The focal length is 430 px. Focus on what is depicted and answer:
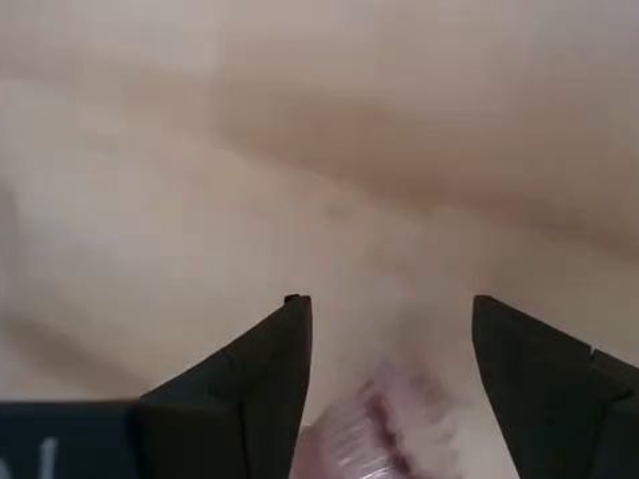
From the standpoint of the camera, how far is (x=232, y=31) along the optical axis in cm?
12.9

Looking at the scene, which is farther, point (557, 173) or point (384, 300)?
point (384, 300)

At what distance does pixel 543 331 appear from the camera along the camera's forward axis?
0.08 metres

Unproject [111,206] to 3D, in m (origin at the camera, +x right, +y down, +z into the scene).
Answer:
(-0.081, -0.013, 0.175)

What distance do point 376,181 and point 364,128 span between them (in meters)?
0.01

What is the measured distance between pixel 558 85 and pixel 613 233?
37 mm

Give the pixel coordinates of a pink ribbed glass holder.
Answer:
(366, 429)

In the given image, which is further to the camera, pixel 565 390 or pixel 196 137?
pixel 196 137

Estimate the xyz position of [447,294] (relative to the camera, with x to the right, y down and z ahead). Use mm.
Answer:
(36, 16, 118)

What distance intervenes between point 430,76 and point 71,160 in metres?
0.15

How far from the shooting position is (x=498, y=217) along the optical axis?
107 mm

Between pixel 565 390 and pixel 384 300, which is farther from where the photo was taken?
pixel 384 300

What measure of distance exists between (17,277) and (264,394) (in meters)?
0.20

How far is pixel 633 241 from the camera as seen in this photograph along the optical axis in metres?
0.09

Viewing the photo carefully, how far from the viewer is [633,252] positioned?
9.4cm

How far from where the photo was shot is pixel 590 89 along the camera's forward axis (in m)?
0.09

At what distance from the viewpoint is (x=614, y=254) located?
3.78 inches

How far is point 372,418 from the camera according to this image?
0.14 metres
